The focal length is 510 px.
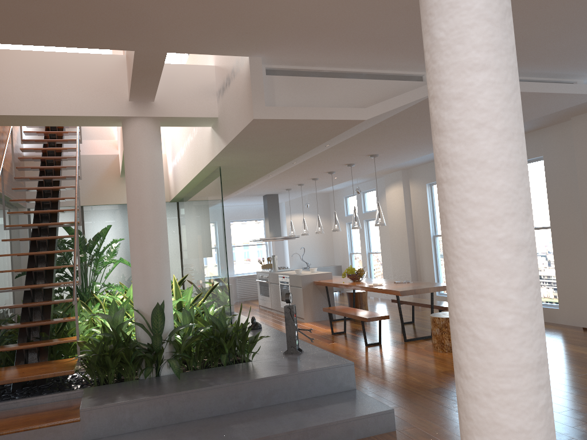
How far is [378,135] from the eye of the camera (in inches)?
225

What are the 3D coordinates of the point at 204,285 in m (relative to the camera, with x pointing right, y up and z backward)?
(-1.17, -0.86, -6.69)

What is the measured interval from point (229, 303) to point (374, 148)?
2.77 m

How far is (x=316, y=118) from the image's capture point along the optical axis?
3684mm

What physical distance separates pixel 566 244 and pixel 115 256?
22.2ft

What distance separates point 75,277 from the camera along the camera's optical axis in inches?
177

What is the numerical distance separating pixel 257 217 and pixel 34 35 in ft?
35.8

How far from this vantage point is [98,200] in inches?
324

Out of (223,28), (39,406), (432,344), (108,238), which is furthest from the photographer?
(108,238)

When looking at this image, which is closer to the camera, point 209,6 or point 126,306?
point 209,6

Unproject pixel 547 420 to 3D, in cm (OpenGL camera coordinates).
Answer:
(28, -22, -57)

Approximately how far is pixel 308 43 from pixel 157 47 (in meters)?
0.98

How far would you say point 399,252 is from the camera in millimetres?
10526

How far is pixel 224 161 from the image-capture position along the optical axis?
514 centimetres

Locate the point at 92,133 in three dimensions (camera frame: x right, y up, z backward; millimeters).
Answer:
(-3341, 1444, -8453)

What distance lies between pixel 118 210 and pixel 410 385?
18.7ft

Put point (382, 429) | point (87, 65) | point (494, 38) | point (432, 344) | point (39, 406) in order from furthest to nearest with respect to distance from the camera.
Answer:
point (432, 344), point (87, 65), point (39, 406), point (382, 429), point (494, 38)

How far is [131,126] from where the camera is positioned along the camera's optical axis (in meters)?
4.37

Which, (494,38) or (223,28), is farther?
(223,28)

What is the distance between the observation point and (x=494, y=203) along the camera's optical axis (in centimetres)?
57

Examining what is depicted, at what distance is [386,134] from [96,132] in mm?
5161

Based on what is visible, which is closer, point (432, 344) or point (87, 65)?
point (87, 65)

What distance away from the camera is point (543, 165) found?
723 cm
